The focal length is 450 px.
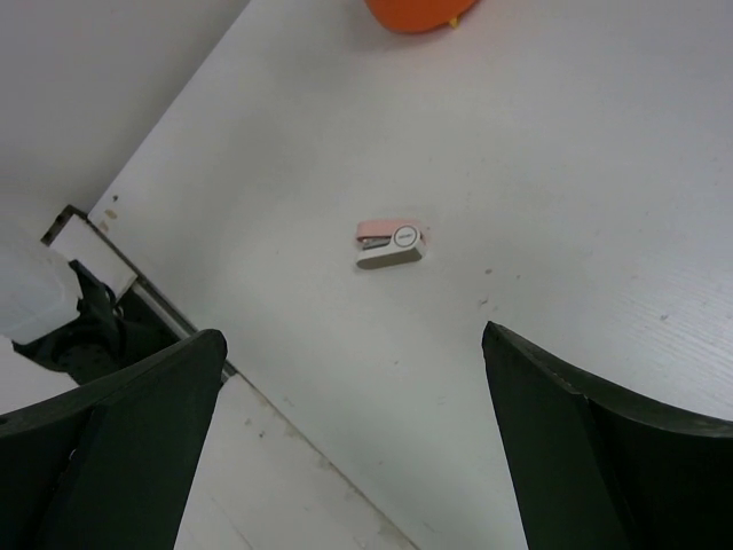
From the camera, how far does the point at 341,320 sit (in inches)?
16.50

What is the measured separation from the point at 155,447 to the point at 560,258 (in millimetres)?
333

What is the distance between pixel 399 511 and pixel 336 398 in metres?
0.104

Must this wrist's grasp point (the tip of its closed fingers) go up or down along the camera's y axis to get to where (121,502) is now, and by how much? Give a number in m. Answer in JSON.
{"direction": "down", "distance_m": 0.025}

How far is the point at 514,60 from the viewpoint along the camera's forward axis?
442mm

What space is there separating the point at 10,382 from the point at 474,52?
687 millimetres

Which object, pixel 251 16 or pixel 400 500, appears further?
pixel 251 16

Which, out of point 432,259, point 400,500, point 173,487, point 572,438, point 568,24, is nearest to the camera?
point 572,438

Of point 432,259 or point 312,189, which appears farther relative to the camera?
point 312,189

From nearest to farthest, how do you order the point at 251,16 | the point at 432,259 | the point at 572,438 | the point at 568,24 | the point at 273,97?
the point at 572,438 → the point at 432,259 → the point at 568,24 → the point at 273,97 → the point at 251,16

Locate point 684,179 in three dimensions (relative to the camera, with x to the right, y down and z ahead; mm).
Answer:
(242, -76, 344)

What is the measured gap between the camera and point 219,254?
50.8cm

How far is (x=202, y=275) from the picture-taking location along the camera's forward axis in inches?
20.02

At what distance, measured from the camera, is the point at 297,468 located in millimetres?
386

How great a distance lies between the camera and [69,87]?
581 mm

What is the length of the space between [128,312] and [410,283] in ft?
1.136

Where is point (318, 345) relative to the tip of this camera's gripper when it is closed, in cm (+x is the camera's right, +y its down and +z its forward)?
(-4.1, 4.3, 27.0)

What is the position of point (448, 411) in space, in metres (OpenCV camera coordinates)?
(0.062, 0.105, 0.355)

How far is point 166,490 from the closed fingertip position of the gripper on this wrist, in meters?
0.068

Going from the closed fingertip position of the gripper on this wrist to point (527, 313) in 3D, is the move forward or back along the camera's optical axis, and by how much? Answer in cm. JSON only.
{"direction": "forward", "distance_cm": 20.7}

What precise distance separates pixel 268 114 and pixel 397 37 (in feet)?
0.584

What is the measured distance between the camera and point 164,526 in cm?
10.6

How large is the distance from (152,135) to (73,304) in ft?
1.207

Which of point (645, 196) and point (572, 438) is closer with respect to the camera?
point (572, 438)

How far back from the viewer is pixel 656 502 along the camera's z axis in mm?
61

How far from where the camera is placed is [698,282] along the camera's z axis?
12.48 inches

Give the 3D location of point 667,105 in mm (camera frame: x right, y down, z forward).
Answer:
(245, -142, 368)
